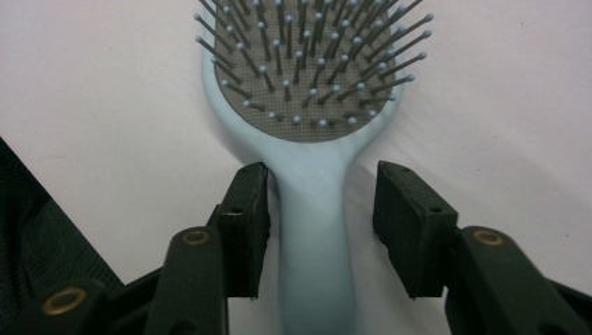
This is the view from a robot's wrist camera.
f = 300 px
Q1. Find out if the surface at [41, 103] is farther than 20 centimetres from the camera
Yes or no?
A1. no

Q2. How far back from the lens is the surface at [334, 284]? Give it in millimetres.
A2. roughly 83 millimetres

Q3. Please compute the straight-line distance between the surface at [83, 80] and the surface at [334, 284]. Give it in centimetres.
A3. roughly 12.6 centimetres

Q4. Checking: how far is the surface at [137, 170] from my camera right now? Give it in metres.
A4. roughly 0.118 metres

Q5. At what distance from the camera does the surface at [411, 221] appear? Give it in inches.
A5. roughly 2.9 inches

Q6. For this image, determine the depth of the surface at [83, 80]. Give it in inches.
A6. roughly 4.9 inches

